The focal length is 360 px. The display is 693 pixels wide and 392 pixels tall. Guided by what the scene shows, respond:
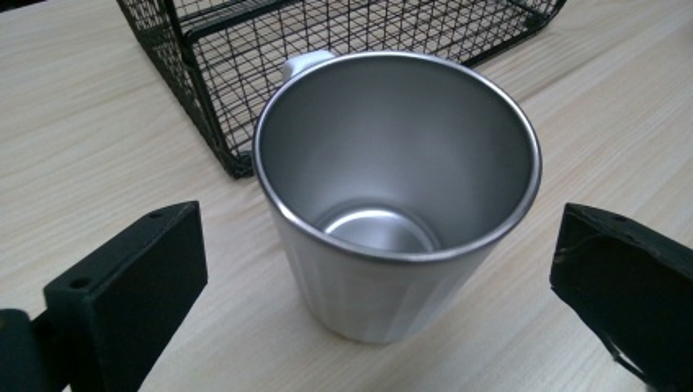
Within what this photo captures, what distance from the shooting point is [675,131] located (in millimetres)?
254

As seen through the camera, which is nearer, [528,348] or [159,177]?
[528,348]

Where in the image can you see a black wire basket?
(245, 49)

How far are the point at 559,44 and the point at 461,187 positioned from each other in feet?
0.827

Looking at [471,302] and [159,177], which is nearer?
[471,302]

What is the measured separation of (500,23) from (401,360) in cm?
30.8

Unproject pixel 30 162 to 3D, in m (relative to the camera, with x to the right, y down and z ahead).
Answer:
(-0.210, -0.022, 0.233)

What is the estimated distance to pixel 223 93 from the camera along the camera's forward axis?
0.267 meters

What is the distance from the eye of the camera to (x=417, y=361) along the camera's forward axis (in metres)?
0.164

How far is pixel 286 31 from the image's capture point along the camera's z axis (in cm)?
32.2

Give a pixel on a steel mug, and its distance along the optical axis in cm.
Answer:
(396, 196), 18.9 cm

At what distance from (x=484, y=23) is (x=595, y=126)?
144mm

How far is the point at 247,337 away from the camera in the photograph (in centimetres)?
17.0

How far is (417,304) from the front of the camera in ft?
0.397

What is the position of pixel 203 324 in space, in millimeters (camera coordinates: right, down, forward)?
(-70, 63, 173)

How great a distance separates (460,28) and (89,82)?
320mm

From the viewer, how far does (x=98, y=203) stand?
0.705ft

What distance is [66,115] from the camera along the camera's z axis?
0.851 ft

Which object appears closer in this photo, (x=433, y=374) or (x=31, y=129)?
(x=433, y=374)
